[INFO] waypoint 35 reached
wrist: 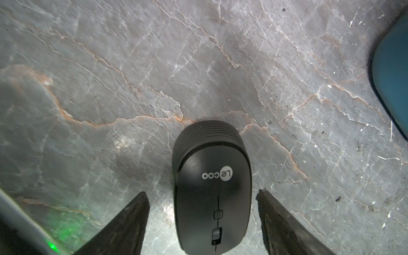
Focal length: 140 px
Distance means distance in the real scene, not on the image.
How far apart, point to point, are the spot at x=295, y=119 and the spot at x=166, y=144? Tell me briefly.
Around 124 mm, point to point.
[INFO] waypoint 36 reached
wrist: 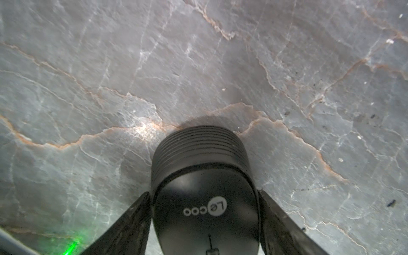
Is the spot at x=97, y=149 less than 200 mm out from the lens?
Yes.
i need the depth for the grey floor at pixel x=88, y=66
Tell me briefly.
Close to 85 mm.
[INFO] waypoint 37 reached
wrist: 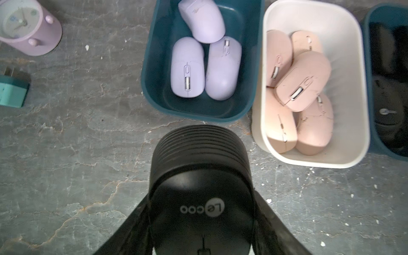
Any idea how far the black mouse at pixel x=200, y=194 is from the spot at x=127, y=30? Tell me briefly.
Estimated: 328 mm.
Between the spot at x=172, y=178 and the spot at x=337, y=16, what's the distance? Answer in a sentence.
That's roughly 355 mm.
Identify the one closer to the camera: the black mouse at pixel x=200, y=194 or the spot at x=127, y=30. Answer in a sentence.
The black mouse at pixel x=200, y=194 is closest.
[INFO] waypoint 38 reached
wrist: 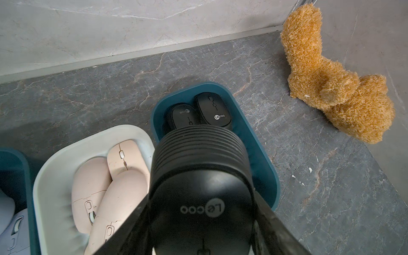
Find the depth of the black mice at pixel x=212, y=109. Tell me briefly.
272 mm or so.
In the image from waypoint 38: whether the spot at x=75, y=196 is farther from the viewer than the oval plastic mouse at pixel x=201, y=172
Yes.
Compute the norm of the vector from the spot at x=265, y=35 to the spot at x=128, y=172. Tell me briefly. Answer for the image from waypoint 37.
Around 304 mm.
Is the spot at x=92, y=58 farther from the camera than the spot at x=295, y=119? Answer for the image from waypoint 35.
No.
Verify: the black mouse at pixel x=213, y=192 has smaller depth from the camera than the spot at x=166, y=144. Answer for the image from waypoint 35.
Yes.
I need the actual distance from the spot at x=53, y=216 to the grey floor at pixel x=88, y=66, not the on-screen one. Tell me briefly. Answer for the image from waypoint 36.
Straight line: 99 mm.
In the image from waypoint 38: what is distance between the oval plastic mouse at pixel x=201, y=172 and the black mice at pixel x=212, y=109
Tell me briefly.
About 211 mm.
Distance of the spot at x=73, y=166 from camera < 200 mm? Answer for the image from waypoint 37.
No.
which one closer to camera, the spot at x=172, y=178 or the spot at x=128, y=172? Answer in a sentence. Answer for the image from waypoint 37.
The closer one is the spot at x=172, y=178.
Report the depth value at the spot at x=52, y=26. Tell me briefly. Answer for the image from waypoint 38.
285 mm from the camera.
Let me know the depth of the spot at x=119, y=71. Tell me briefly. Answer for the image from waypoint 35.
Depth: 112 mm.
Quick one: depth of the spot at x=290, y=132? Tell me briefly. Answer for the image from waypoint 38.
Roughly 349 mm.
